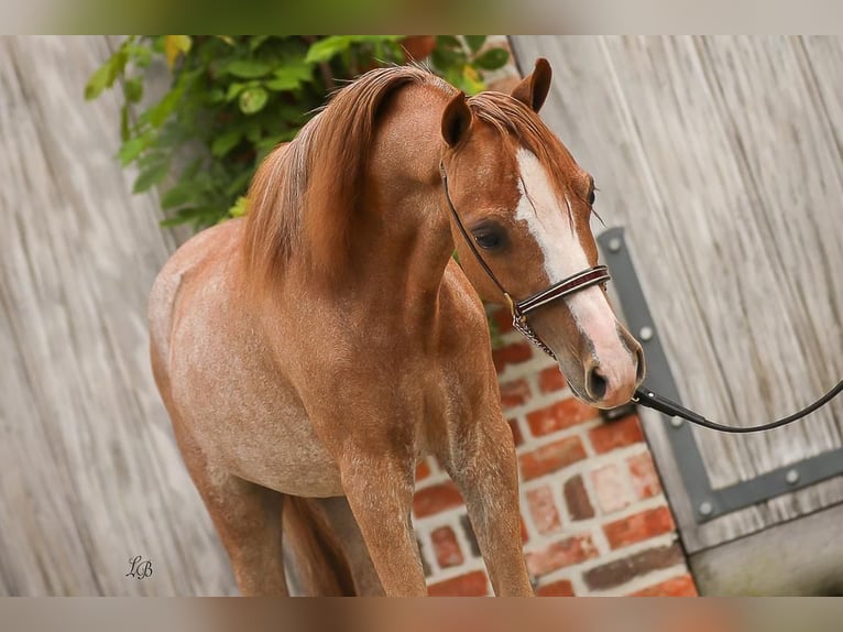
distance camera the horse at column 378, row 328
3.18 meters
